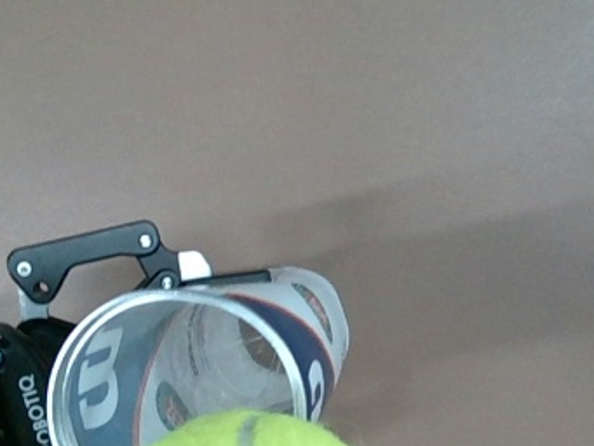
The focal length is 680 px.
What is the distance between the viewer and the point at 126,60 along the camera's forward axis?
0.43 m

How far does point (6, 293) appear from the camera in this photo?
0.45 meters

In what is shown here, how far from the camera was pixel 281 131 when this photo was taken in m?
0.42

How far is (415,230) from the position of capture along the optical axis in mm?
414

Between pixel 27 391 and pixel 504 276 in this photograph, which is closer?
pixel 27 391

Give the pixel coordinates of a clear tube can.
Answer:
[197,377]

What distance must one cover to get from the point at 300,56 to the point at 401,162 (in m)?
0.09

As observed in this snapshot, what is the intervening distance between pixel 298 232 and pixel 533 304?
15.0 centimetres

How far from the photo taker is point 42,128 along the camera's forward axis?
1.448ft

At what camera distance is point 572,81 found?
398mm

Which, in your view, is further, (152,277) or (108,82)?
(108,82)

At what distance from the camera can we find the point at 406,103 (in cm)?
41.1

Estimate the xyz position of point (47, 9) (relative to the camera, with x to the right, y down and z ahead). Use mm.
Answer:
(-158, -134, 437)

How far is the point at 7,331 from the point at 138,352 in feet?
0.16

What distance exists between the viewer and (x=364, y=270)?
42.0cm

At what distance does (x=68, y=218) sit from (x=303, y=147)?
0.529 ft

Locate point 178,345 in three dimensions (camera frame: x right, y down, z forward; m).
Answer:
(-0.043, 0.045, 0.244)

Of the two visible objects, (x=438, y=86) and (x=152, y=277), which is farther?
(x=438, y=86)
